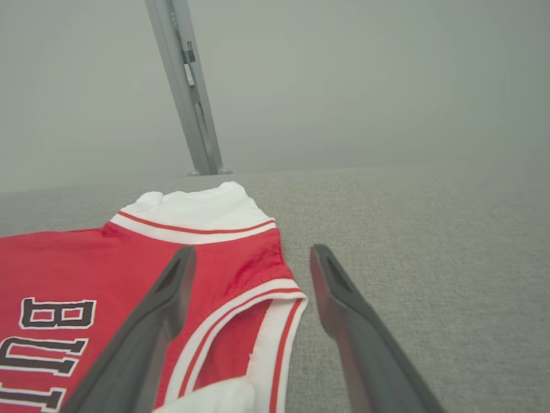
1. Is the spot at pixel (213, 361) located more distant from the camera compared to the spot at pixel (252, 164)? True or false?
False
2. Could you estimate how far the spot at pixel (546, 22) is from the camera, in centimeters?
~47.0cm
3. Does the spot at pixel (498, 32) appear deeper in the image than the spot at pixel (113, 96)? True or false?
False
4. checking depth order, the spot at pixel (172, 117) or the spot at pixel (411, 255) nearer the camera?
The spot at pixel (411, 255)
5. Report the point-to-point distance between the spot at pixel (172, 117) and the spot at pixel (546, 22). (in centimeters)
~69.2cm
6. Report the point-to-point distance between the spot at pixel (113, 96) and the spot at pixel (498, 32). (in centimeters)
~73.7cm
